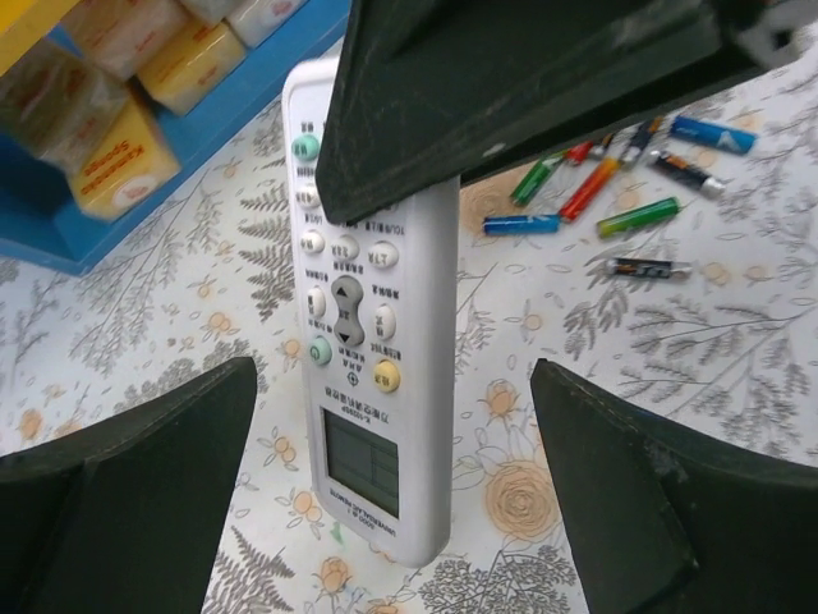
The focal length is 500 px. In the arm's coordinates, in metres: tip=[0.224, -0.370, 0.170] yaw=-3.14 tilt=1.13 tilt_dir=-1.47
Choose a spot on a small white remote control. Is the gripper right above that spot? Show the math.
Small white remote control: at (376, 278)
Going straight down, the gripper lands at: (394, 372)
Gap right in the image ≈ 0.004 m
Gap up in the image ≈ 0.017 m
Image right, in the arm's axes = (cos(yaw), sin(yaw)) = (cos(-3.14), sin(-3.14)) = (-1.000, -0.002)
Image up, in the arm's axes = (-sin(yaw), cos(yaw)) = (0.002, -1.000)
Move = gap right · image right + gap up · image up = 0.004 · (-1.000, -0.002) + 0.017 · (0.002, -1.000) = (-0.004, -0.017) m
Target = tip + move = (0.224, -0.370) + (-0.004, -0.017) = (0.220, -0.387) m
Length of the move = √((-0.004)² + (-0.017)²) = 0.017 m
Lined up (within 0.02 m)? 0.017 < 0.02, so yes
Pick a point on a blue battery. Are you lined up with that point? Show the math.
Blue battery: at (720, 137)
Going straight down, the gripper lands at: (394, 372)
Gap right in the image ≈ 0.154 m
Gap up in the image ≈ 0.142 m
Image right, in the arm's axes = (cos(yaw), sin(yaw)) = (cos(-3.14), sin(-3.14)) = (-1.000, -0.002)
Image up, in the arm's axes = (-sin(yaw), cos(yaw)) = (0.002, -1.000)
Move = gap right · image right + gap up · image up = 0.154 · (-1.000, -0.002) + 0.142 · (0.002, -1.000) = (-0.154, -0.142) m
Target = tip + move = (0.224, -0.370) + (-0.154, -0.142) = (0.070, -0.512) m
Length of the move = √((-0.154)² + (-0.142)²) = 0.209 m
Lined up (within 0.02 m)? 0.209 ≥ 0.02, so no
